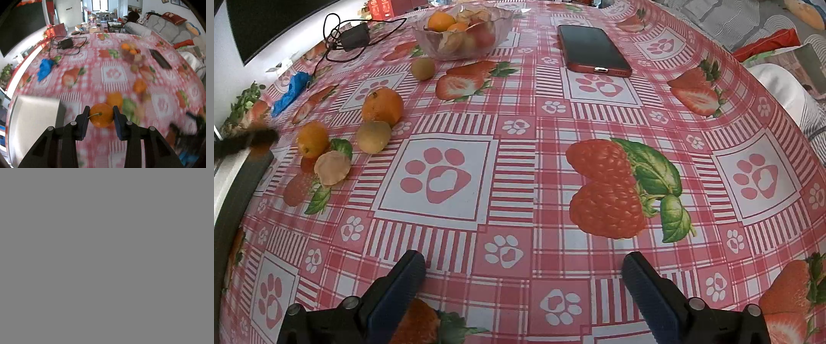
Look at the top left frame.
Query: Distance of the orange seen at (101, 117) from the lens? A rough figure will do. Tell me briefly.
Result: About 9 cm.
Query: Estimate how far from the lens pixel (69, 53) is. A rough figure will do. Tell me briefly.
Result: Roughly 32 cm from the viewpoint.
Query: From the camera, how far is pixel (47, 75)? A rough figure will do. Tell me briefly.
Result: Roughly 25 cm.
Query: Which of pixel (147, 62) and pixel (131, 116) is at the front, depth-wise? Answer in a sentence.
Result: Pixel (131, 116) is closer.
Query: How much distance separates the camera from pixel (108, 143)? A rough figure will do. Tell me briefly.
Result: Roughly 13 cm.
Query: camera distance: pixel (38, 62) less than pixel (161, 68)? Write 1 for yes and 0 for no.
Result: 0
